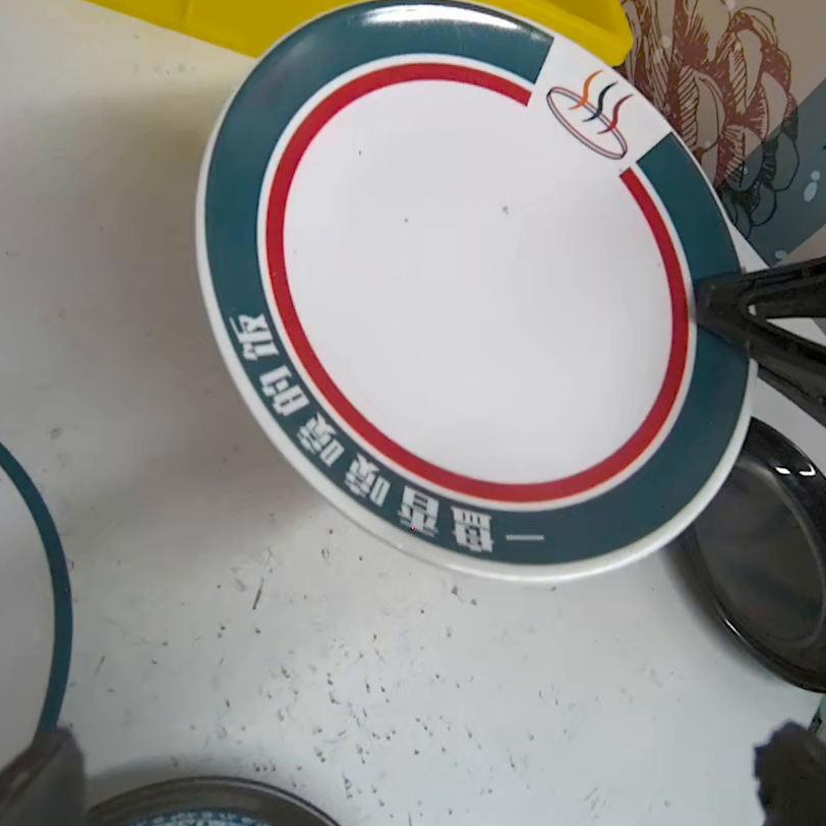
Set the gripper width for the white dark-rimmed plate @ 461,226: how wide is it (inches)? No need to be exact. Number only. 7
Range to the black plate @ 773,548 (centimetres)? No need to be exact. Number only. 40
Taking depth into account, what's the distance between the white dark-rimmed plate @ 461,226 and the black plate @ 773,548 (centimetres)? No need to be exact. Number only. 30
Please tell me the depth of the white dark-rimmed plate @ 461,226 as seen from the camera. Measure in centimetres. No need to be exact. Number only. 22
